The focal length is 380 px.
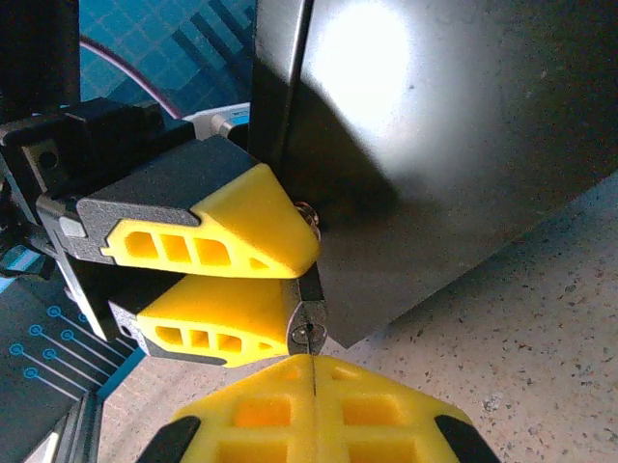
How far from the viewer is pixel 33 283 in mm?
565

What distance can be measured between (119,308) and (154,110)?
0.253ft

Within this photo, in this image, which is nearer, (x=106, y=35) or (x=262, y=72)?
(x=262, y=72)

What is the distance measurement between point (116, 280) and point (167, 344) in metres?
0.032

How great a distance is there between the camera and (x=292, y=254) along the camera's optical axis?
0.117m

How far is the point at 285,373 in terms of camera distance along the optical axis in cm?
8.0

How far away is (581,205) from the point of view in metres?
0.221

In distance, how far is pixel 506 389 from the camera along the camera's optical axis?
0.586 feet

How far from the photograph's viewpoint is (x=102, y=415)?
50.0 cm

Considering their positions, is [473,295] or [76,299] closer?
[76,299]

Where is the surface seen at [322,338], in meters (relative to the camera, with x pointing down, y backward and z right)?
(0.033, -0.122, 0.004)

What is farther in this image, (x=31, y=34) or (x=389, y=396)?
(x=31, y=34)

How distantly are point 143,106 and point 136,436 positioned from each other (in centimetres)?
38.0

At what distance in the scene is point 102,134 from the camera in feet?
0.431

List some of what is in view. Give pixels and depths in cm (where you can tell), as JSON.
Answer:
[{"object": "painted box", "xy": [463, 145]}, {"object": "key", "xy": [314, 363], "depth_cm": 8.4}]

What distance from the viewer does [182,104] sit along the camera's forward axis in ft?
2.049

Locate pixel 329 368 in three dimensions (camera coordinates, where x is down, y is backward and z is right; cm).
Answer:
(2.9, -8.2, 0.4)

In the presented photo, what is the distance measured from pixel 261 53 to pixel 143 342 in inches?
4.55
